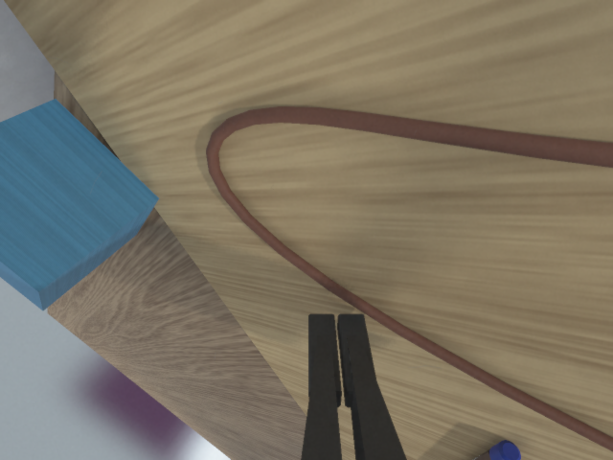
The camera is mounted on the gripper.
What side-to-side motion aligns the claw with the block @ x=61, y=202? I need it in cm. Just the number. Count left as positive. 9.4
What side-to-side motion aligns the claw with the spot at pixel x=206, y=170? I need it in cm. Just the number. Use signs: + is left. 4.2
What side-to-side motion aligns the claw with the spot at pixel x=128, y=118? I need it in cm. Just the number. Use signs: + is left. 6.8
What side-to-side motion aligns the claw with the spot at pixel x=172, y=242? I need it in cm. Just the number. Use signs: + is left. 7.4
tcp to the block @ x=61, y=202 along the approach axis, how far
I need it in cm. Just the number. 2.1
